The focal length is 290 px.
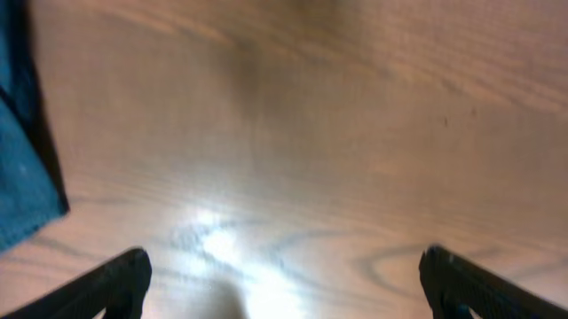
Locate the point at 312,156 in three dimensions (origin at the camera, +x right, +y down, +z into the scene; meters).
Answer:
(0.030, -0.004, 0.322)

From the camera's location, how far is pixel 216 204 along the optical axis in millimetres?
312

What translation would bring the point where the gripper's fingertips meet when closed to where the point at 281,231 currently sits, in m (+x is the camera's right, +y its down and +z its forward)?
(-0.004, 0.047, 0.228)

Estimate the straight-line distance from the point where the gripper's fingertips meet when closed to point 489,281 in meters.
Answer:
0.057

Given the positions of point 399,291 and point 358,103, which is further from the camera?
point 399,291

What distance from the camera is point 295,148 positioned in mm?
319

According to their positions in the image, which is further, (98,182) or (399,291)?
(399,291)

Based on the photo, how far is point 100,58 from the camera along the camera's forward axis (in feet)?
0.943

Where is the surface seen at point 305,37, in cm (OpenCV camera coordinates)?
(2.1, -13.3, 31.3)

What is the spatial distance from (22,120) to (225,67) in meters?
0.193

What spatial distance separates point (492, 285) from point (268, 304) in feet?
0.993

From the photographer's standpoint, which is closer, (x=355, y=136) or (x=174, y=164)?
(x=174, y=164)

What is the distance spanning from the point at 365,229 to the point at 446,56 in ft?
0.738

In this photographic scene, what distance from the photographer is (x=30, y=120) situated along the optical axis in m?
0.272

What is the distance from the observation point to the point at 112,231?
300mm

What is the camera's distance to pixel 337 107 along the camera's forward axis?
1.057 feet

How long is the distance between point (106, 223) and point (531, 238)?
19.97 inches

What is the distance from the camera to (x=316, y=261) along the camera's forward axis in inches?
13.03

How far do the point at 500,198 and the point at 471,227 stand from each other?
5.3cm

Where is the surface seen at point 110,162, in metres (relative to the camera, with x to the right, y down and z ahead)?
(-0.181, 0.003, 0.295)

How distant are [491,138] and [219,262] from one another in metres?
0.354

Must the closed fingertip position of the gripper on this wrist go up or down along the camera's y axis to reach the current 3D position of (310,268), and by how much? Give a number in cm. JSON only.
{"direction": "down", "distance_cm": 9.2}

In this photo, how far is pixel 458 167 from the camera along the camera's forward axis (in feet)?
1.134

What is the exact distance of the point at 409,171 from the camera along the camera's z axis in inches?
13.31

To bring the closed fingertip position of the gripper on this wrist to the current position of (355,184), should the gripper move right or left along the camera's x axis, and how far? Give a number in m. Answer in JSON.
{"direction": "right", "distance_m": 0.080}
